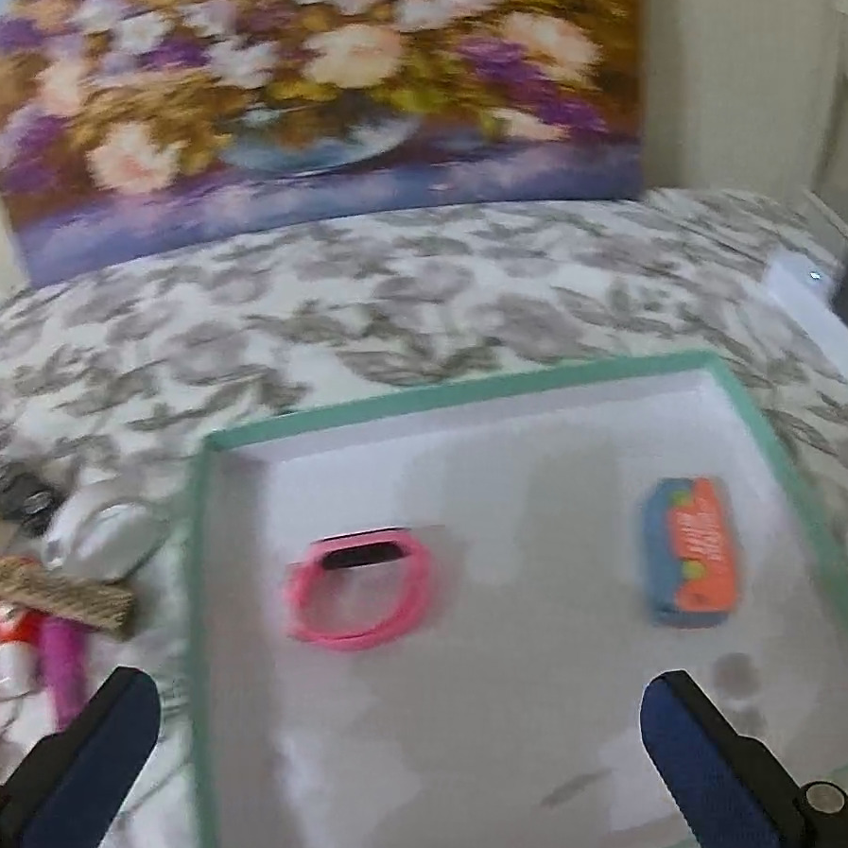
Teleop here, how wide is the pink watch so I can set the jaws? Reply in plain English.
The pink watch has a width of 0.06 meters.

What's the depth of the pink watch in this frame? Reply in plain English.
The distance from the camera to the pink watch is 0.25 meters.

